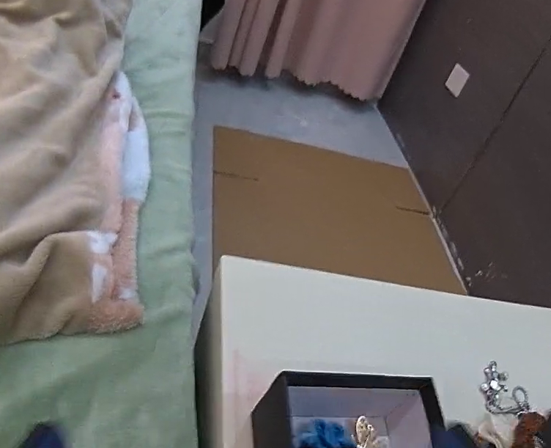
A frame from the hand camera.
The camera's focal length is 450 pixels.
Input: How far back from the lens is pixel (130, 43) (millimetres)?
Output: Around 635 millimetres.
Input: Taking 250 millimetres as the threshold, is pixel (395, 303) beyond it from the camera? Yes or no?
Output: Yes.
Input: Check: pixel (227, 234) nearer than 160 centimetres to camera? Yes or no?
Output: Yes.
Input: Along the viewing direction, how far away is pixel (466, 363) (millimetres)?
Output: Pixel (466, 363) sits about 361 millimetres away.
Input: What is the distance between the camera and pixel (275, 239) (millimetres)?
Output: It's roughly 1080 millimetres from the lens.
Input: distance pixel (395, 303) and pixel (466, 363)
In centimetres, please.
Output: Approximately 8.5 centimetres.
